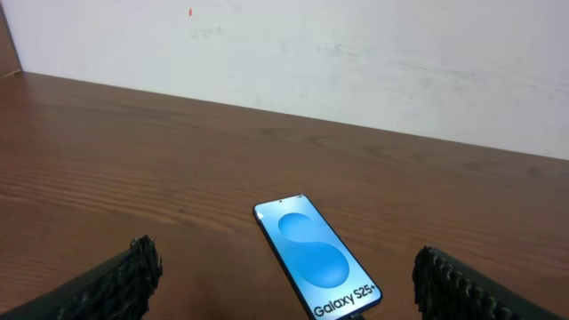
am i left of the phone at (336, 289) yes
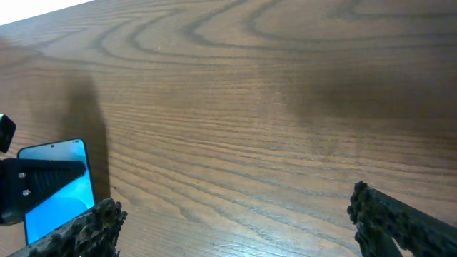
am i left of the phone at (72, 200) no
